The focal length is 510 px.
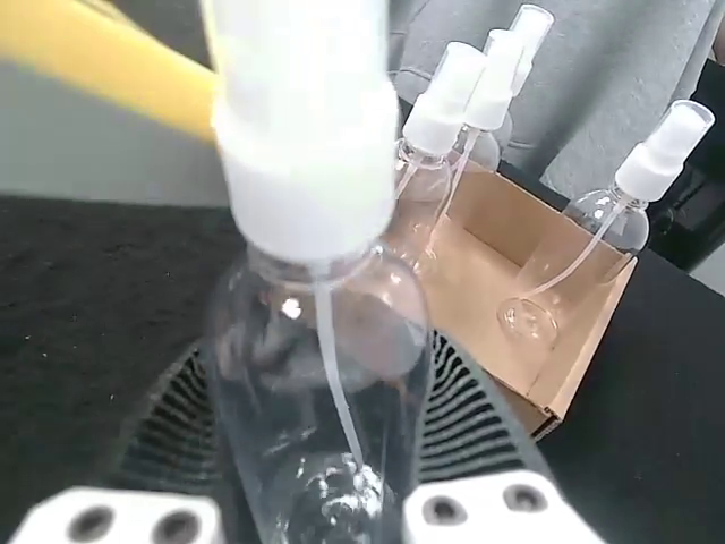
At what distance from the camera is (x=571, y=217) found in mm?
279

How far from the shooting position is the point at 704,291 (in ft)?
1.308

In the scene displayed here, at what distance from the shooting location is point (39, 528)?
0.232 feet

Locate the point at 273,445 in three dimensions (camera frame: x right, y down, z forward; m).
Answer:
(-0.017, 0.037, 0.106)

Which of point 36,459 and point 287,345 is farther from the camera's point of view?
point 36,459

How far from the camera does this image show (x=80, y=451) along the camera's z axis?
20.0 centimetres

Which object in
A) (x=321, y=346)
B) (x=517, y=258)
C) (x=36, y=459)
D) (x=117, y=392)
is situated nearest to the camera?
(x=321, y=346)

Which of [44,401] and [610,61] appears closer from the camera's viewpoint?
[44,401]

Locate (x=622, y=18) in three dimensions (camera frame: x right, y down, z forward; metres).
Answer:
(0.264, -0.245, 0.512)

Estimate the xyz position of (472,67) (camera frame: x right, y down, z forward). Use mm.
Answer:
(46, -78, 203)

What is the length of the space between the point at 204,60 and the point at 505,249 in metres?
0.312

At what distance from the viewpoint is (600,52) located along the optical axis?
536 mm

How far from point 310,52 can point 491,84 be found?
198 mm

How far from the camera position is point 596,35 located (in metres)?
0.529

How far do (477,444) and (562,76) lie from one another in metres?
0.564

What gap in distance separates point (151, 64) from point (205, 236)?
192 millimetres

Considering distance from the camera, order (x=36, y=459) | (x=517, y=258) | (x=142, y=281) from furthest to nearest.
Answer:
(x=517, y=258) > (x=142, y=281) > (x=36, y=459)

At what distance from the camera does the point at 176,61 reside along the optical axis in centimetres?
11.7

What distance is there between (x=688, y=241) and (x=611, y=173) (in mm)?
949

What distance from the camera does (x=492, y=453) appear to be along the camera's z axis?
3.52 inches

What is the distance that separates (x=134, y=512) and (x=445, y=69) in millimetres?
187

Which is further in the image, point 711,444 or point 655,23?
point 655,23

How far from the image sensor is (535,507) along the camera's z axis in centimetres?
7.9
